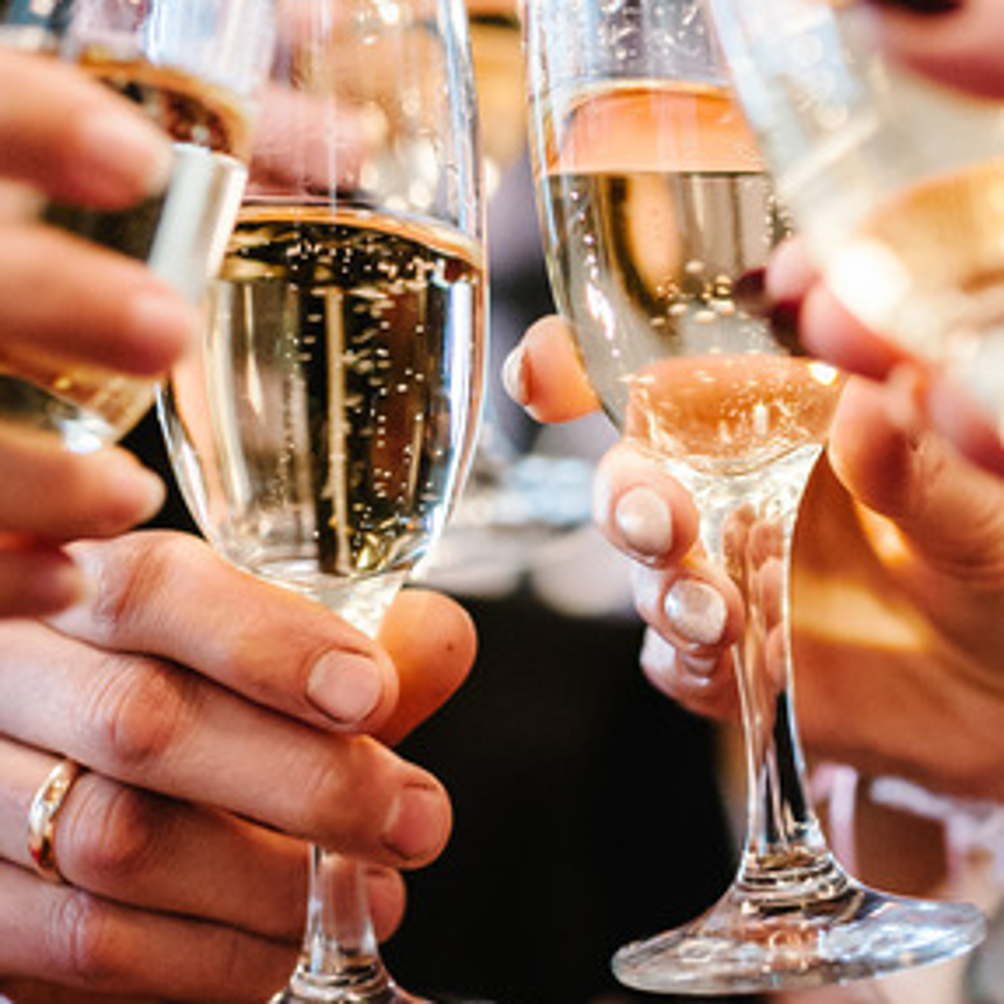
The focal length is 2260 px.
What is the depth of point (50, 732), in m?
0.42
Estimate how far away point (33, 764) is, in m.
0.43
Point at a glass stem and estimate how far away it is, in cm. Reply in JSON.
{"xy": [767, 687], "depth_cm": 41.8}
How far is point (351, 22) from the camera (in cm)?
41.9
